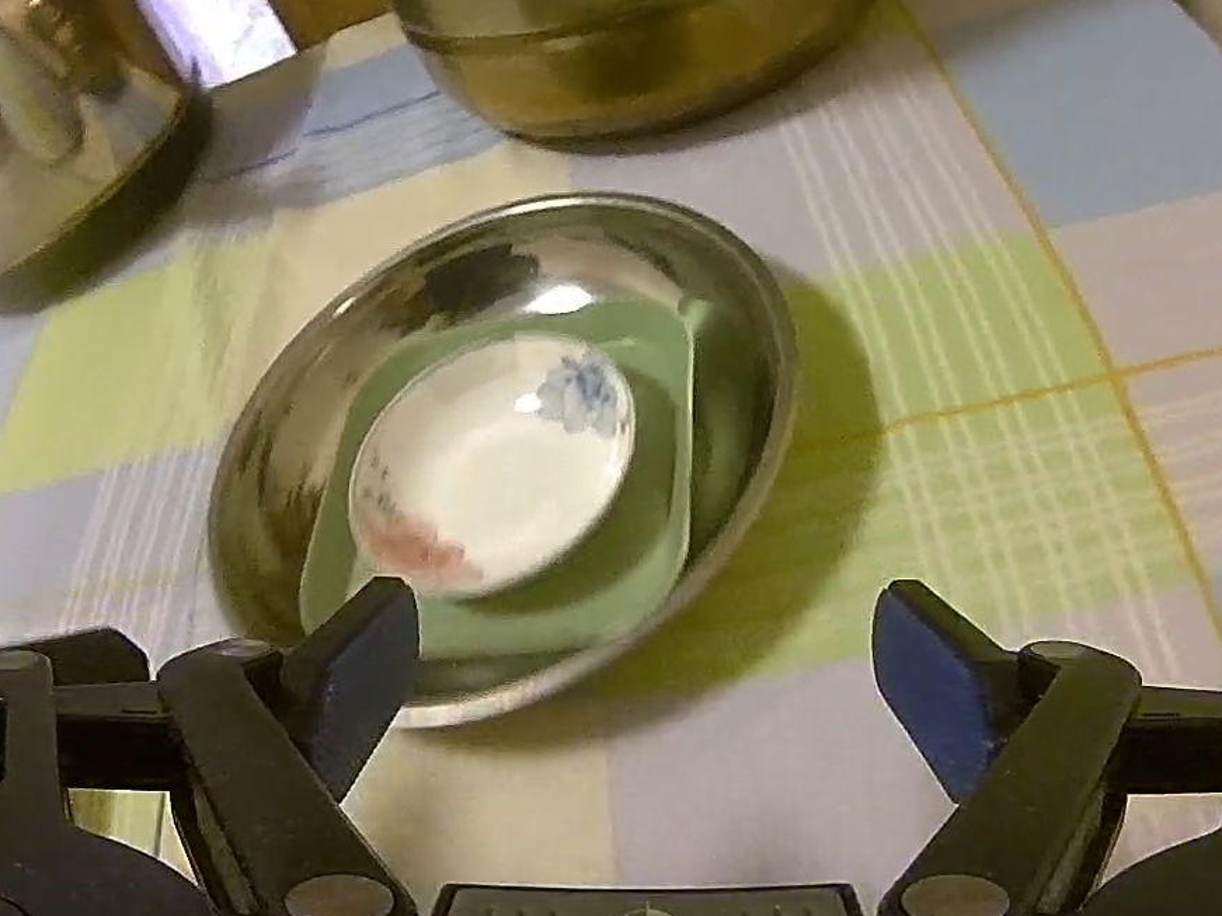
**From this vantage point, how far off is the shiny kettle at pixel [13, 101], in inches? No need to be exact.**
18 in

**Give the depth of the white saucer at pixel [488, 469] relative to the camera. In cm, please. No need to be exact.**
36 cm

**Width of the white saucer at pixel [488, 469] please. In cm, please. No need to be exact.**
10 cm

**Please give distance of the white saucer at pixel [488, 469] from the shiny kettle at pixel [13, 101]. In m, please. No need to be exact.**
0.33 m

